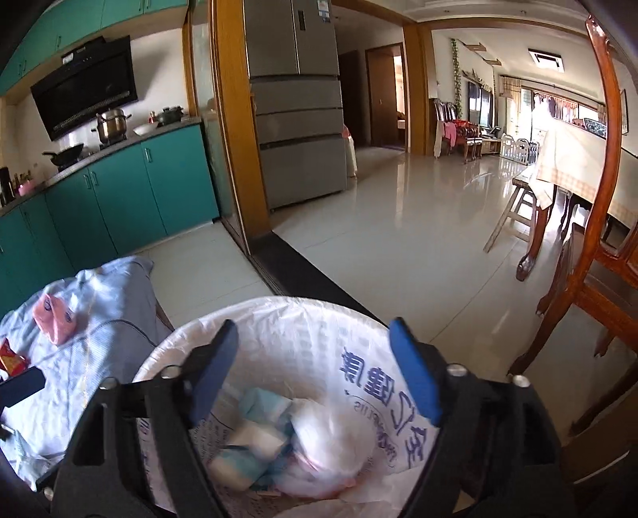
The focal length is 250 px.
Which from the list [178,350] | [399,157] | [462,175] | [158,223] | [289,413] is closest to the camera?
[178,350]

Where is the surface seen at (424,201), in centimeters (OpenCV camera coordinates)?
(87.6, -46.4, 180.6)

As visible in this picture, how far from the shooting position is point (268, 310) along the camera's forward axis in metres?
0.27

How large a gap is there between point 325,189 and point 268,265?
0.99 m

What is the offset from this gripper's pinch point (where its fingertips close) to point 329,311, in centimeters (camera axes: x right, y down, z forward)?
(1.3, 1.9, 12.5)

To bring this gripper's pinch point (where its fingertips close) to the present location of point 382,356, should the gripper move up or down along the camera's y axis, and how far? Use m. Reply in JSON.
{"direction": "down", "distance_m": 0.058}

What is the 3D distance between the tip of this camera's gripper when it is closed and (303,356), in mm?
186

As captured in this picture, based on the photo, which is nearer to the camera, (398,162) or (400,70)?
(398,162)

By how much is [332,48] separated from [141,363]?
2080 mm

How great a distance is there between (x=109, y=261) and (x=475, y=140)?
16.217 ft

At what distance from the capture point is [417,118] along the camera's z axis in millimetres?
3240

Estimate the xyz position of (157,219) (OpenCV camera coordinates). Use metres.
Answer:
(-1.103, -0.273, 1.437)

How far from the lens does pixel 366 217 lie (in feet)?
5.22

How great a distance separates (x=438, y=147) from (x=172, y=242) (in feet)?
12.26

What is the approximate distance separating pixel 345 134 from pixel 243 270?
1477 mm

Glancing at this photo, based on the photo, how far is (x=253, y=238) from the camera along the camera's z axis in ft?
4.58

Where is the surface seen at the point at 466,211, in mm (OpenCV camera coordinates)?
(1149, -361, 1604)

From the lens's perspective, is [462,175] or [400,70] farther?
[400,70]

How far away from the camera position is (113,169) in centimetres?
110.7

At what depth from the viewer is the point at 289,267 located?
116.4 cm

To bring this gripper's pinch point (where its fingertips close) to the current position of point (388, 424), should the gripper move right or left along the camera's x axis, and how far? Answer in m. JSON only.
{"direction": "right", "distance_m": 0.071}

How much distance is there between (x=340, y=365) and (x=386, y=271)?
0.89 meters

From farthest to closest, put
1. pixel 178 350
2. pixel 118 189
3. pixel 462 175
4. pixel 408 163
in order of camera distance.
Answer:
pixel 408 163 > pixel 462 175 > pixel 118 189 > pixel 178 350

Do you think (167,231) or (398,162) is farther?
(398,162)

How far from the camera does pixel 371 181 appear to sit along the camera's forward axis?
2.30m

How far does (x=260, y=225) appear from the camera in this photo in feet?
4.64

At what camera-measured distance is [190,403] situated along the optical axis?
6.3cm
